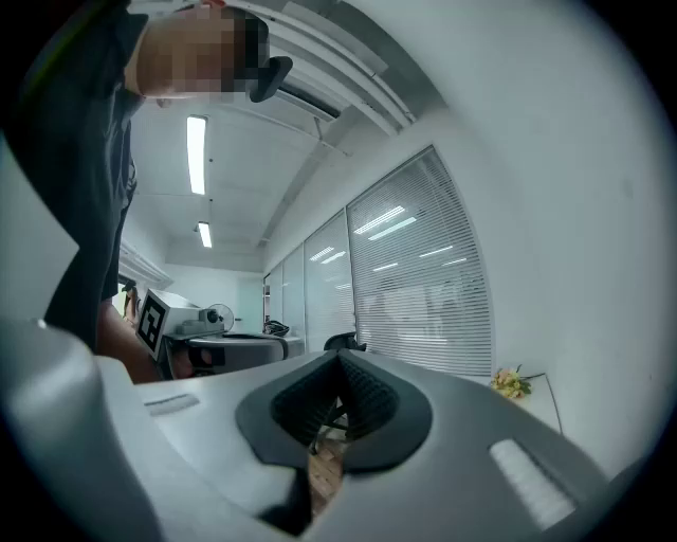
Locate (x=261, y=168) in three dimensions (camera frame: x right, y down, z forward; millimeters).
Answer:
(-1339, -1769, 2370)

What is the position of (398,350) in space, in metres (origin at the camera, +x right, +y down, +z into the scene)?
(0.480, 0.651, 1.152)

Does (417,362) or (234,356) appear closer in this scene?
(234,356)

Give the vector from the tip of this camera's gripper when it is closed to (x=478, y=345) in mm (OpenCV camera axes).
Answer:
(841, 399, 605)

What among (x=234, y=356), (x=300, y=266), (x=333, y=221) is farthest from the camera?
(x=300, y=266)

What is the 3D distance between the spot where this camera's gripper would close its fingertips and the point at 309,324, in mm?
2432

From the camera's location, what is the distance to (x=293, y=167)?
8.041 ft

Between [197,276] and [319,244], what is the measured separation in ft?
14.40

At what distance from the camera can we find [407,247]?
1.20 metres

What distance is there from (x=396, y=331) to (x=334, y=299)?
2.881 feet

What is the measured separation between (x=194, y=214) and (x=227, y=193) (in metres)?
1.28

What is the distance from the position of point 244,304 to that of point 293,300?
8.881ft

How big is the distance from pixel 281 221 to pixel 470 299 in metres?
4.18

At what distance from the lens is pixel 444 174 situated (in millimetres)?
961

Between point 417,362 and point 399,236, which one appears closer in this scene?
point 417,362

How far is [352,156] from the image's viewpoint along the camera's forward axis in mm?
1846

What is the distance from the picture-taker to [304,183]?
298.7cm

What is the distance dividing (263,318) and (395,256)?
15.501 feet

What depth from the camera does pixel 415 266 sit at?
113.6 cm

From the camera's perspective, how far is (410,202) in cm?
119.7

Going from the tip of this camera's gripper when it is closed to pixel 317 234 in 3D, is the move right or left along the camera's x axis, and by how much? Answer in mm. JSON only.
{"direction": "left", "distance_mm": 305}

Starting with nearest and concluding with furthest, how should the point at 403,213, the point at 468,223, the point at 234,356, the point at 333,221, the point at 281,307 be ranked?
the point at 234,356 → the point at 468,223 → the point at 403,213 → the point at 333,221 → the point at 281,307

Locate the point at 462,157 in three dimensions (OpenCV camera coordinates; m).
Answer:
(0.882, -0.796, 0.816)

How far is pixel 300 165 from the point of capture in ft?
7.97

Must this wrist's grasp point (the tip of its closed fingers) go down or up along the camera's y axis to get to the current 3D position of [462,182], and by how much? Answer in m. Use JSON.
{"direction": "up", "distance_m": 0.641}

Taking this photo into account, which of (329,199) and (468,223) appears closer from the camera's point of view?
(468,223)

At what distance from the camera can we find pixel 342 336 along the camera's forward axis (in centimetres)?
119.8
